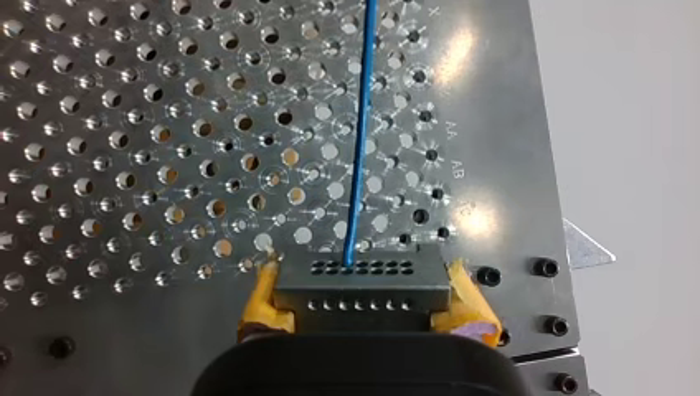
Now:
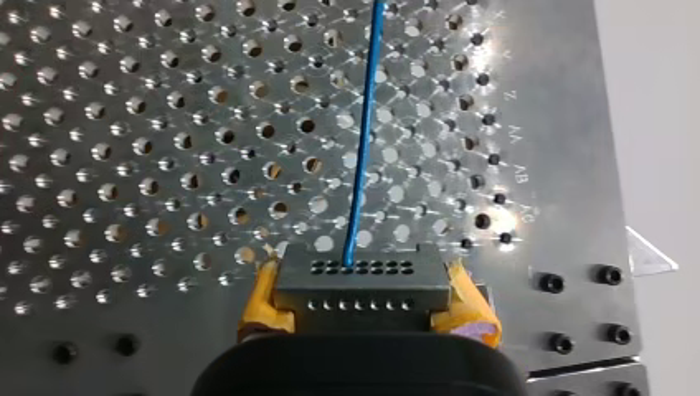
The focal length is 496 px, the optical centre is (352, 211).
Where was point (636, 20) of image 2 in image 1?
[572, 16]
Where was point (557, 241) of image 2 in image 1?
[494, 235]
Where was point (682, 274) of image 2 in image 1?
[622, 265]
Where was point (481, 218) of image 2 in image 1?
[420, 213]
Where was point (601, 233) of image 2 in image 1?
[538, 226]
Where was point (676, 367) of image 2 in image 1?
[618, 357]
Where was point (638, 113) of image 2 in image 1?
[575, 107]
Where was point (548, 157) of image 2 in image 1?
[485, 152]
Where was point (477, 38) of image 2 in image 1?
[413, 35]
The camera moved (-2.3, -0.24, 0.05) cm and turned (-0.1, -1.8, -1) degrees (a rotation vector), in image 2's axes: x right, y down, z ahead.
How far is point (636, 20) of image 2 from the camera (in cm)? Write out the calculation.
Match in image 1: (572, 16)
Lens distortion: small
Corrected for the turn = (572, 16) rotated by (0.1, 1.8, 1) degrees = (595, 16)
Shift in x = 595 - 636 = -41 px
Pixels from centre = 595 - 352 = 243 px
Depth = (focal length · move right - pixels from centre · move ahead) / shift = (496 · (-2.3) - 243 · 0.05) / (-41) = (-1140.8 - 12.15) / (-41) = -1152.95 / (-41) = 28.1 cm
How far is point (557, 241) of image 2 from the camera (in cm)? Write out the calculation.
Match in image 1: (494, 235)
Lens distortion: small
Corrected for the turn = (494, 235) rotated by (0.1, 1.8, 1) degrees = (511, 237)
Shift in x = 511 - 557 = -46 px
Pixels from centre = 511 - 352 = 159 px
Depth = (focal length · move right - pixels from centre · move ahead) / shift = (496 · (-2.3) - 159 · 0.05) / (-46) = (-1140.8 - 7.95) / (-46) = -1148.75 / (-46) = 25.0 cm
